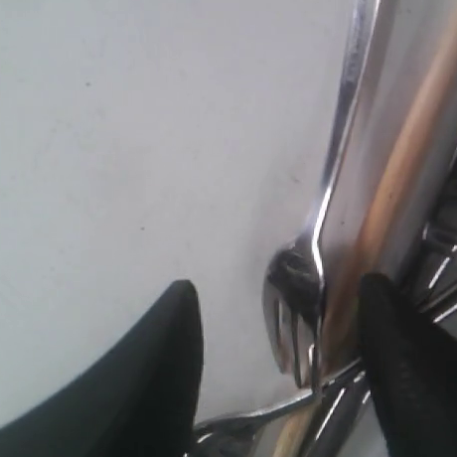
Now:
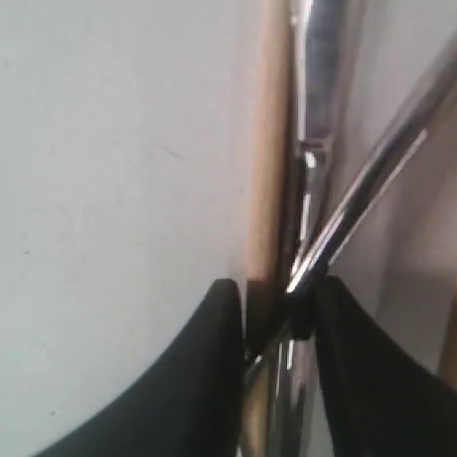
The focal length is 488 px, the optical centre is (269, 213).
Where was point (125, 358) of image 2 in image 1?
hidden
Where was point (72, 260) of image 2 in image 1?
[179, 255]
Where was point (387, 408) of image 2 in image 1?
on the gripper
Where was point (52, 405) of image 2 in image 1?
hidden
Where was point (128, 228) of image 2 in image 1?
[235, 240]
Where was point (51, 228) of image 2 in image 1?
[170, 225]
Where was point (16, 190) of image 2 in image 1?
[152, 187]
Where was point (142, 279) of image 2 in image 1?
[233, 285]
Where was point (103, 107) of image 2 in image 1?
[248, 139]
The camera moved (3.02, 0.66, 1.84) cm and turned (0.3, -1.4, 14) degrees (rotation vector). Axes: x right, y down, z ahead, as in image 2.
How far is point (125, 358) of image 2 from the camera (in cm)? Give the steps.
Match in image 1: hidden, so can't triangulate
Estimated depth ≈ 13.0 cm
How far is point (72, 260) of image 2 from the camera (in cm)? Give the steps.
Match in image 1: (179, 255)
Lens distortion: small
Without the rotation = (179, 255) rotated by (-0.3, 1.4, -14) degrees = (204, 276)
Shift in x = 204 − 72 = 132 px
Pixels from centre = 204 − 269 = -65 px
Depth = (focal length × move right − pixels from centre × move ahead) ÷ shift = (488 × 3.02 − (-65) × 1.84) ÷ 132 = (1473.76 − (-119.6)) ÷ 132 = 1593.36 ÷ 132 = 12.1 cm
